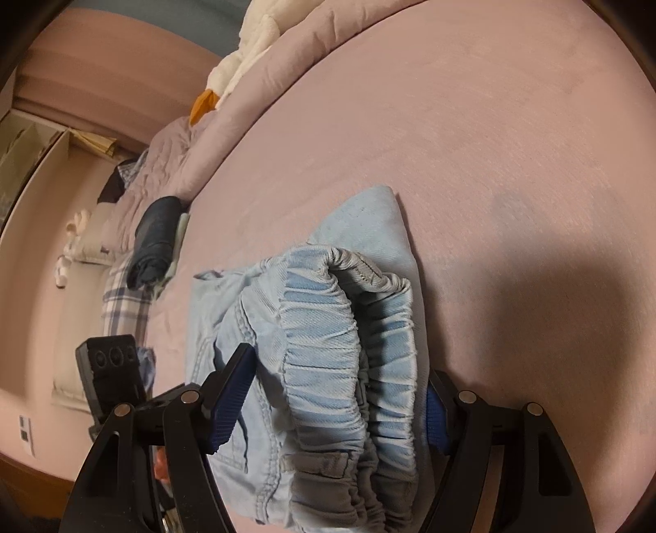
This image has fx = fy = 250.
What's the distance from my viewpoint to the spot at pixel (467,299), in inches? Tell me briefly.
From the lens, the spot at pixel (467,299) is about 3.4 inches away.
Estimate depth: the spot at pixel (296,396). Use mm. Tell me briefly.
The camera sees the spot at pixel (296,396) at a depth of 84 millimeters.
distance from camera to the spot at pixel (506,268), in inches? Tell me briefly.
The camera sees the spot at pixel (506,268) at a depth of 3.1 inches.
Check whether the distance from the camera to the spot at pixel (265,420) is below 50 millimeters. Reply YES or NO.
NO
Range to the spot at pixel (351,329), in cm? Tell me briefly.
The distance from the camera to the spot at pixel (351,329) is 8.3 centimeters.
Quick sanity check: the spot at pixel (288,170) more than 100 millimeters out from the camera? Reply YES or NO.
YES
